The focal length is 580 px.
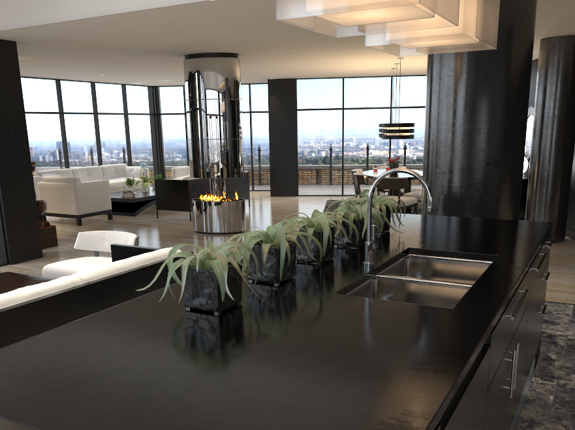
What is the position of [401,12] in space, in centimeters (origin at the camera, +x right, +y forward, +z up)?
(43, 229, 77)

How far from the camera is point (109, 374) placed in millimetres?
1393

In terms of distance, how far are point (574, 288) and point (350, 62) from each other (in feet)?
20.1

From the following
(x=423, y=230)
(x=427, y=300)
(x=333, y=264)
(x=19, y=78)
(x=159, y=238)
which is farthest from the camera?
(x=159, y=238)

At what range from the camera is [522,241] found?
9.64 ft

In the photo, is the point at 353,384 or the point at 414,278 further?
the point at 414,278

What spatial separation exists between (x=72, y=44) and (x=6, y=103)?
1165 mm

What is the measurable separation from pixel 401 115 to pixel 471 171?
9.26 metres

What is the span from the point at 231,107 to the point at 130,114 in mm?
6558

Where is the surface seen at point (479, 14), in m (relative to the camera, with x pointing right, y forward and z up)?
(0.89, 2.77, 0.92)

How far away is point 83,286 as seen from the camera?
343cm

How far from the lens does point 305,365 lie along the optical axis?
143 cm

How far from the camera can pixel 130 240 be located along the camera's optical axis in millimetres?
5568

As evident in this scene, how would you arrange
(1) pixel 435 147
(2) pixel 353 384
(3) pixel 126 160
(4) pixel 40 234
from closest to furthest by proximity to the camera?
(2) pixel 353 384 → (1) pixel 435 147 → (4) pixel 40 234 → (3) pixel 126 160

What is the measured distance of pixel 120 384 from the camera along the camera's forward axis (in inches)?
52.7

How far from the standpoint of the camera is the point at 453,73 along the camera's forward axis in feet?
15.0

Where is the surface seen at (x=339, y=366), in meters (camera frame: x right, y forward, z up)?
(0.13, 1.42, -0.38)

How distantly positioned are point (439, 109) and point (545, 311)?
5.87ft

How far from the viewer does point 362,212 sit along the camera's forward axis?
2.80 meters

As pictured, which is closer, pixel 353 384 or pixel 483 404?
pixel 353 384

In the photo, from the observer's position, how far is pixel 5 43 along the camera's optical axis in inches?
284

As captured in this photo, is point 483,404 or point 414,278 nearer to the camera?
point 483,404

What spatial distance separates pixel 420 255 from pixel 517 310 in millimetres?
755
